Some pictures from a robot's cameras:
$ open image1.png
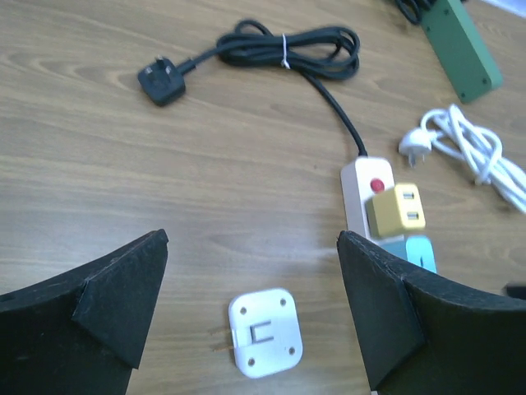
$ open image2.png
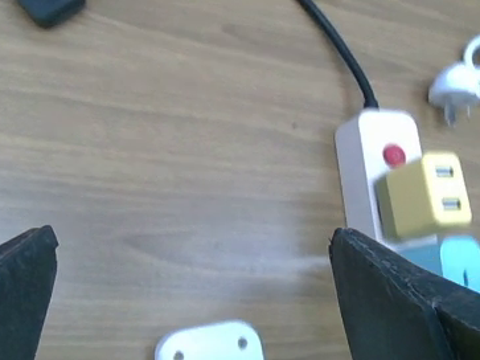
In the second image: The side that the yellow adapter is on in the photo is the right.
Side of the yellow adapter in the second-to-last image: right.
